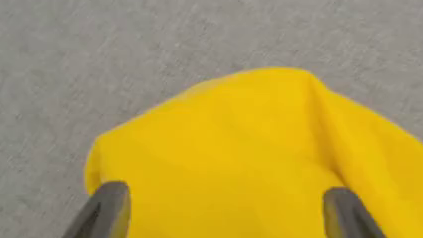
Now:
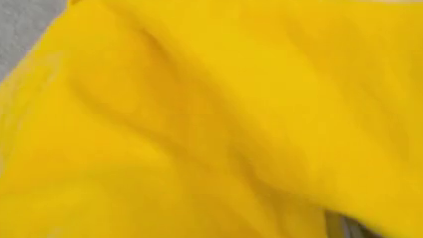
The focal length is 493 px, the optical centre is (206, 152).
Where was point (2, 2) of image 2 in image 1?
out of view
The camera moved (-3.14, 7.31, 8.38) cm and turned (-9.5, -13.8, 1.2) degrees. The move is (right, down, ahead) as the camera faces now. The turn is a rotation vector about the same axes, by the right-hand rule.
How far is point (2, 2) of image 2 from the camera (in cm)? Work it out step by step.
Same point in image 1: out of view, so can't triangulate
Depth by eye: about 17.9 cm
